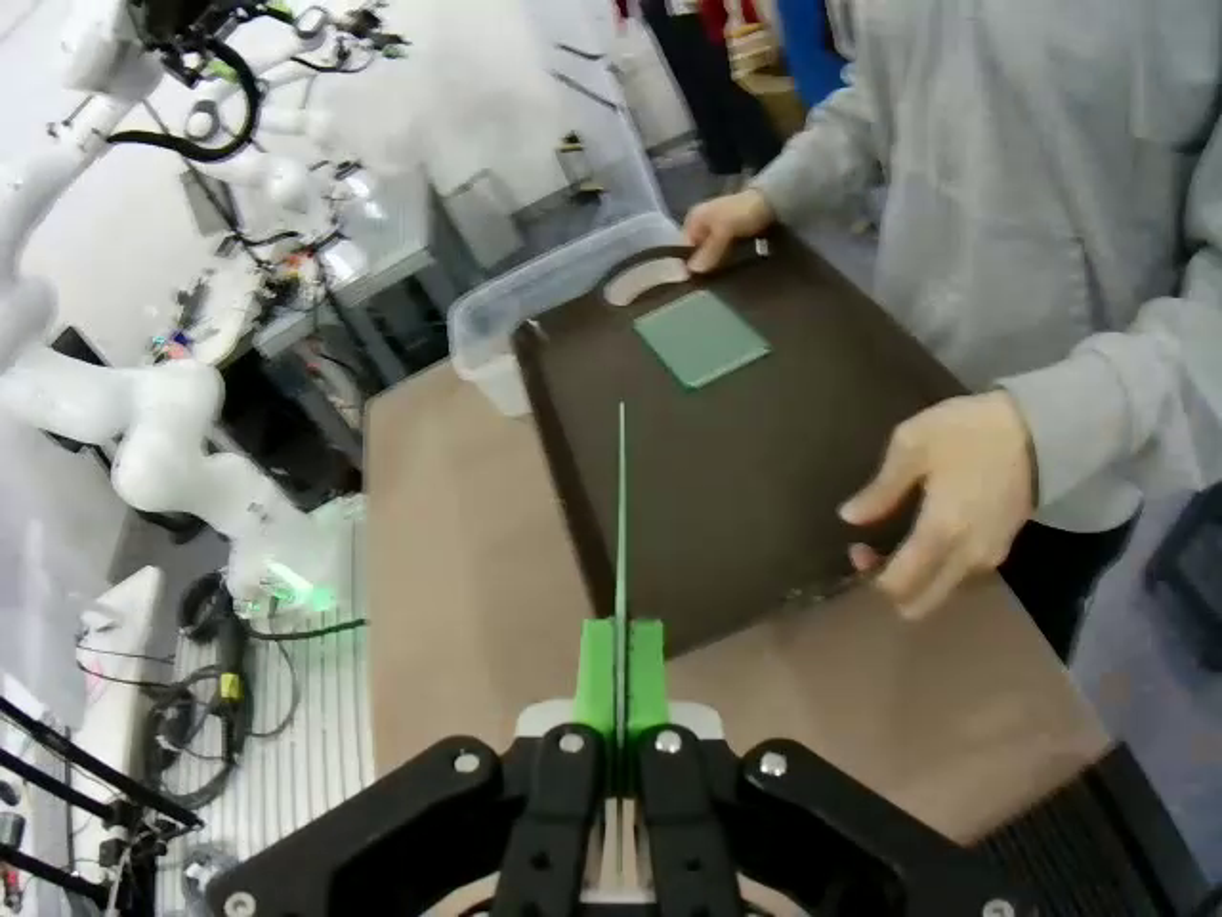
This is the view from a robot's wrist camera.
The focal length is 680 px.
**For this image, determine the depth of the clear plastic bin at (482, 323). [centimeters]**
94.7 cm.

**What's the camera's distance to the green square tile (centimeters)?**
57.8 cm.

